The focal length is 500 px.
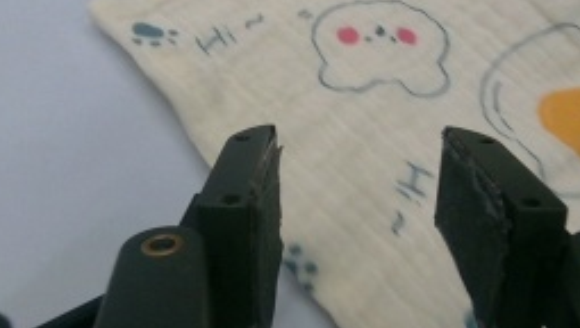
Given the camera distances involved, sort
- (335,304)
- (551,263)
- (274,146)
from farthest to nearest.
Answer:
(335,304), (274,146), (551,263)

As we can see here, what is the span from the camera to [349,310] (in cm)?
13.6

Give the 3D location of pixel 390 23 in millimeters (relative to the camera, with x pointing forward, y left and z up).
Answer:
(192, -39, 54)

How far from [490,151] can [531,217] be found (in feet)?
0.076

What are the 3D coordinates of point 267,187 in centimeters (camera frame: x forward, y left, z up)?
(9.4, 0.4, -0.5)

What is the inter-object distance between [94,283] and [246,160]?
7.2 cm

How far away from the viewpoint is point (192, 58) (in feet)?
0.596

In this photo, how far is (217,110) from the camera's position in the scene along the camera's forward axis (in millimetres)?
170

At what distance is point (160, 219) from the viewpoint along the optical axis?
150 millimetres

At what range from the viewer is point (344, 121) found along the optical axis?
6.62 inches

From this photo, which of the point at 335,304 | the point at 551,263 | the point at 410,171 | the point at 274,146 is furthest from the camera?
the point at 410,171

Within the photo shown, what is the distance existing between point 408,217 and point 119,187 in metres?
0.089

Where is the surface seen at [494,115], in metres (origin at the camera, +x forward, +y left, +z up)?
(0.170, -0.072, 0.017)

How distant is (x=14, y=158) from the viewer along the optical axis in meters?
0.159

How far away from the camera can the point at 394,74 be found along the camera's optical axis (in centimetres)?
17.9

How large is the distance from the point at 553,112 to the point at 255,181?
13.2 centimetres

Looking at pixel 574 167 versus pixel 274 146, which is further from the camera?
pixel 574 167

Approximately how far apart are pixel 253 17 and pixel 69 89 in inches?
2.80

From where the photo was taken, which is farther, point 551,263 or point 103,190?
point 103,190

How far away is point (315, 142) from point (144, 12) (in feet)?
0.281

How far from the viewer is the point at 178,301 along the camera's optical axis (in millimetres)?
64

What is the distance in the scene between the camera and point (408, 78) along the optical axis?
178mm

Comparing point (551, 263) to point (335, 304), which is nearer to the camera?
point (551, 263)
